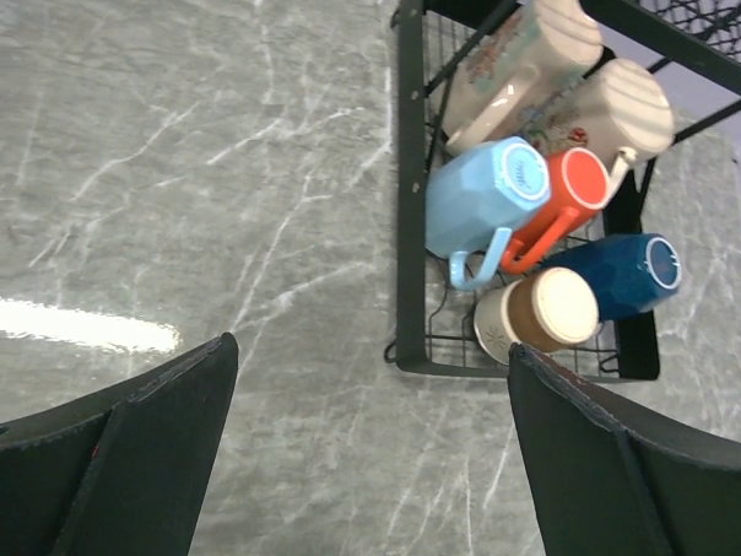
Q1. I need the distance between the fingertips and the rack at [411, 181]. No need to be exact.
A1. 302 millimetres

